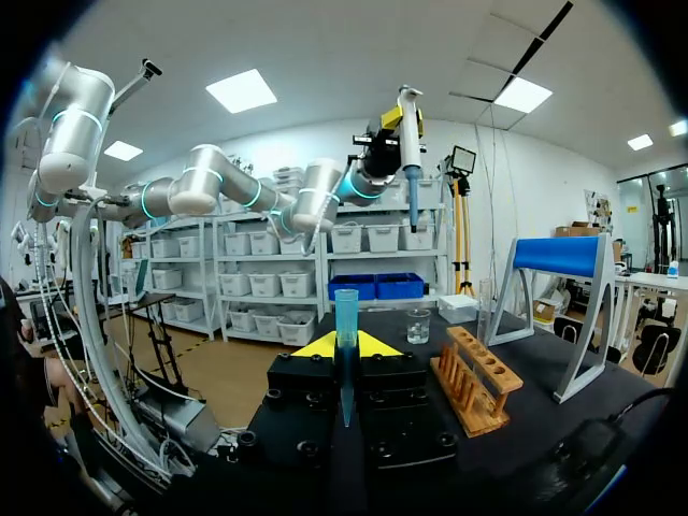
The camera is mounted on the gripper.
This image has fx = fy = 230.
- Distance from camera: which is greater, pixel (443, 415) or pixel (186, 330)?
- Of the two, pixel (443, 415) and pixel (186, 330), the farther is pixel (186, 330).
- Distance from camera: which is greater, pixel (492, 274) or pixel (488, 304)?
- Of the two, pixel (492, 274) and pixel (488, 304), the farther is pixel (492, 274).
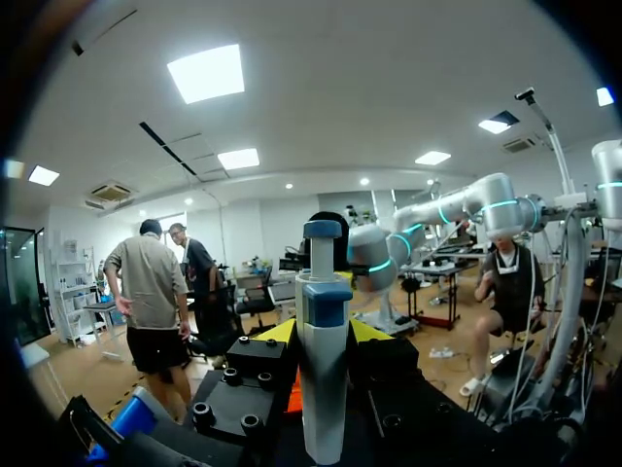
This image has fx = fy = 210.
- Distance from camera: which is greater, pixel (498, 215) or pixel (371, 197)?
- Of the two, pixel (498, 215) and pixel (371, 197), the farther is pixel (371, 197).
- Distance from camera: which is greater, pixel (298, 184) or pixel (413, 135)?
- Of the two, pixel (298, 184) and pixel (413, 135), the farther is pixel (298, 184).
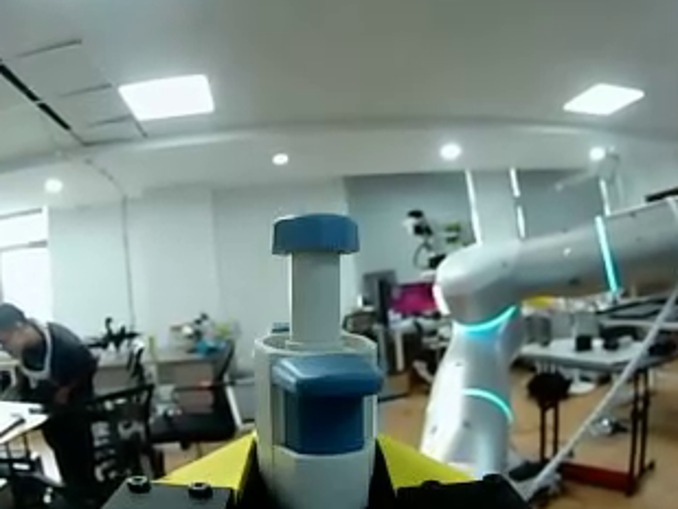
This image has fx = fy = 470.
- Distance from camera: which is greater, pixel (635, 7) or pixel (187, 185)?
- Of the two, pixel (635, 7) and pixel (187, 185), the farther is pixel (187, 185).
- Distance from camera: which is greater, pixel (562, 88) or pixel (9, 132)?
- Of the two, pixel (562, 88) and pixel (9, 132), the farther is pixel (562, 88).
